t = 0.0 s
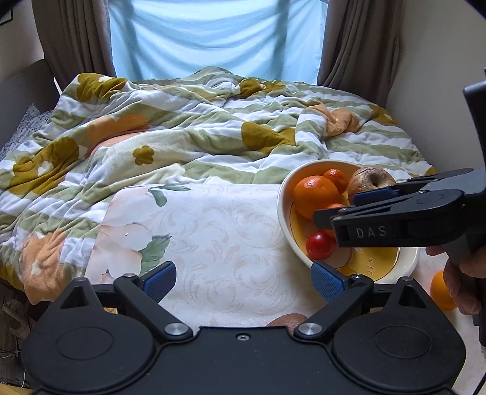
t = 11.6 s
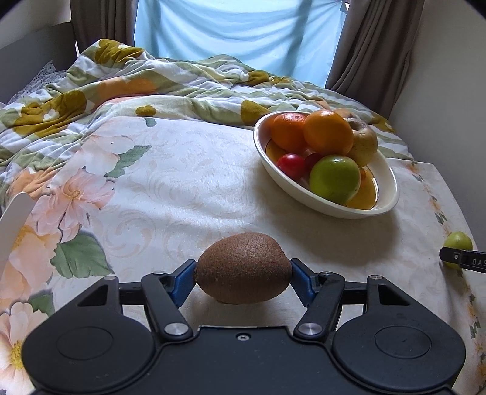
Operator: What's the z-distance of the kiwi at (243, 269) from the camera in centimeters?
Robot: 11.7 centimetres
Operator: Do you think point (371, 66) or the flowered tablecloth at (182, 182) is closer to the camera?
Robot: the flowered tablecloth at (182, 182)
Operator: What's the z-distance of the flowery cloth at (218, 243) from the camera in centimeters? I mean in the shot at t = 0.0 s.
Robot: 25.5 centimetres
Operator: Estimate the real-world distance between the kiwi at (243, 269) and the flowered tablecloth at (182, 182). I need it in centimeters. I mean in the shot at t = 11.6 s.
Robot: 14.0 centimetres
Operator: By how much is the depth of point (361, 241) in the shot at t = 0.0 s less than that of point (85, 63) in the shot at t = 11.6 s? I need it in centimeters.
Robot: 52.0 centimetres
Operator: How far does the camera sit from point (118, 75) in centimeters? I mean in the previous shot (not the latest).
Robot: 108.8 centimetres
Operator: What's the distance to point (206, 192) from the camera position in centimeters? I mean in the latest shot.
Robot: 22.2 centimetres
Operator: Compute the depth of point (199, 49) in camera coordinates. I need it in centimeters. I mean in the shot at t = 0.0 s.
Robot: 107.8 centimetres
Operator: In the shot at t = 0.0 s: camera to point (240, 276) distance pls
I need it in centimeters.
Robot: 23.1 centimetres
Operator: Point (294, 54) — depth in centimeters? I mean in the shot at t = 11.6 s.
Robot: 115.3 centimetres
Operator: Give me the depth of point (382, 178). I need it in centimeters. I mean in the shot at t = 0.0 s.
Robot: 24.1 centimetres
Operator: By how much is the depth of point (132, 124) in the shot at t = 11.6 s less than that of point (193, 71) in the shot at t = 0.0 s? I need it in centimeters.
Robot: 89.2 centimetres
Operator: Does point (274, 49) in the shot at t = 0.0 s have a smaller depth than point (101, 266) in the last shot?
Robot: no
